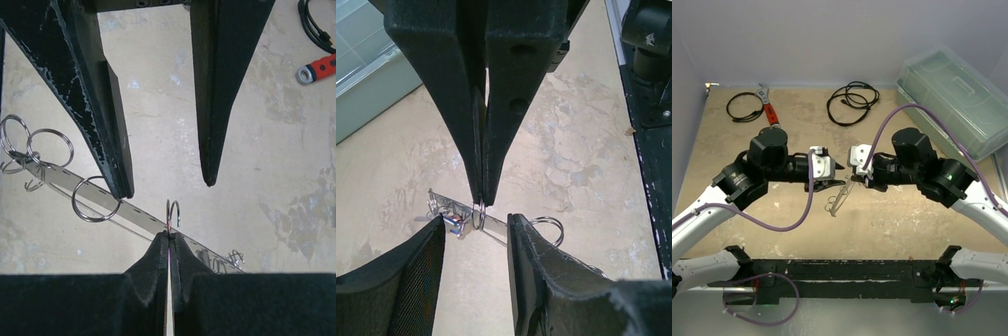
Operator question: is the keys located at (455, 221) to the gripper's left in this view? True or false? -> True
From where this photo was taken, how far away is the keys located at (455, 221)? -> Somewhere near 455 mm.
